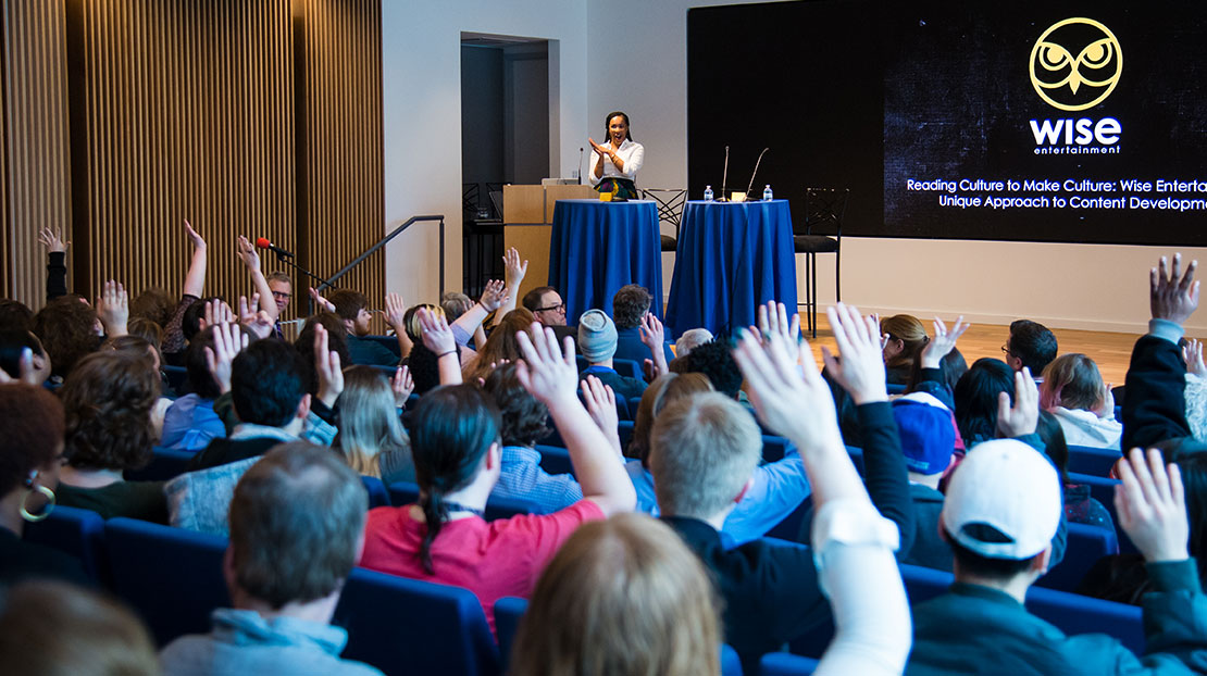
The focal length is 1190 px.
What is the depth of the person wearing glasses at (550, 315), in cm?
574.6
